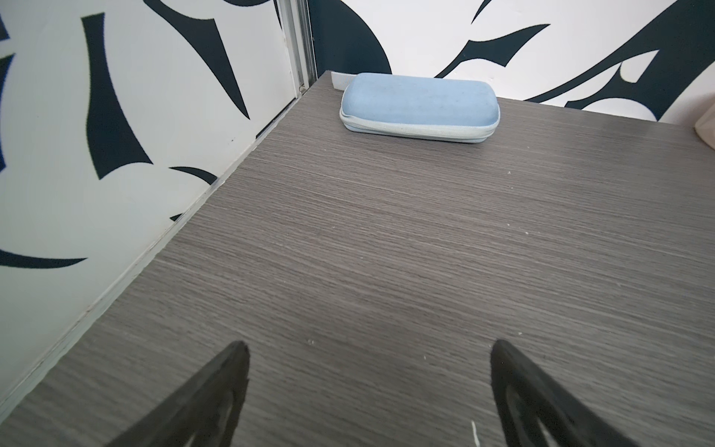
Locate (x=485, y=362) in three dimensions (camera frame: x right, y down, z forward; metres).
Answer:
(0.077, 0.083, 0.154)

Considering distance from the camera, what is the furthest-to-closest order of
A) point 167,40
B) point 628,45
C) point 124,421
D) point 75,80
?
point 628,45 → point 167,40 → point 75,80 → point 124,421

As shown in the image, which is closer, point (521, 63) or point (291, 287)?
point (291, 287)

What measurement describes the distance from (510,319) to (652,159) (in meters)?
0.292

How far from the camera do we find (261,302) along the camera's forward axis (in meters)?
0.179

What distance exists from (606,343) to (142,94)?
40.3 centimetres

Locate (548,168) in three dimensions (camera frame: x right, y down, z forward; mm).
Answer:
(205, -50, 272)

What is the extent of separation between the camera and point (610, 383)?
0.147 meters

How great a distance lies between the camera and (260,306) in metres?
0.177

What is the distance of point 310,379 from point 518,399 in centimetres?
11.2

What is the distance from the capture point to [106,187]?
21.4 cm

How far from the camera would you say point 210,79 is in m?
0.283

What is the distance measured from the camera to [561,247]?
207mm

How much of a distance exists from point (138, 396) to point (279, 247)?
11.5cm

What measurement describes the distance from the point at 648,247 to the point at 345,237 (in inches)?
9.93

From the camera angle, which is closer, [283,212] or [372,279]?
[372,279]

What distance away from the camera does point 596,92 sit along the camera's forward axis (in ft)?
1.146

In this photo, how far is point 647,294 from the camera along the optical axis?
0.596ft

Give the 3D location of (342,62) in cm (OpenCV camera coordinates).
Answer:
(-3.1, -24.8, 42.6)

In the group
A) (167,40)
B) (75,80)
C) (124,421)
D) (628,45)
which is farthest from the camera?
(628,45)

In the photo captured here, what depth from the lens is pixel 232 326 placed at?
168 mm

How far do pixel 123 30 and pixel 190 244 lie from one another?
0.171 meters

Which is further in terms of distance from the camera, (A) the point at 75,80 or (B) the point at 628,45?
(B) the point at 628,45
